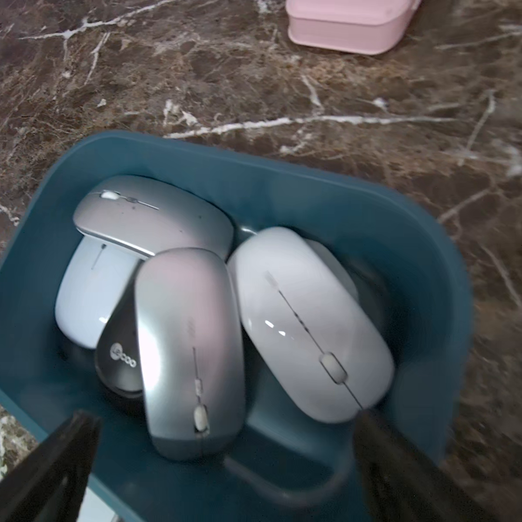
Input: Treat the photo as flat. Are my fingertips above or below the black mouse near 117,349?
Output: below
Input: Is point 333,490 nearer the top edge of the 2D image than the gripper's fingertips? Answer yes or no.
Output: no
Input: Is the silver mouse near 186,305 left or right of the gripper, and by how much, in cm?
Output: left by 1.9 centimeters
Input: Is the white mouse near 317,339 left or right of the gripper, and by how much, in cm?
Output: right by 5.0 centimeters
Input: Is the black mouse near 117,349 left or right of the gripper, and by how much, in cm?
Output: left by 6.7 centimeters
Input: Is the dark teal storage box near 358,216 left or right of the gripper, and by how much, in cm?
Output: right by 6.8 centimeters
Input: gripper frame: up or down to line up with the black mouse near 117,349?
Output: down
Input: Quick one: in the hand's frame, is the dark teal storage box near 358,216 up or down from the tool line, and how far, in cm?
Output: up by 4.1 centimeters
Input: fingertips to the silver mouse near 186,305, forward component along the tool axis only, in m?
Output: roughly 0.070 meters
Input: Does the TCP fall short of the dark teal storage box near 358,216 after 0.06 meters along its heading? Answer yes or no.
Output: yes
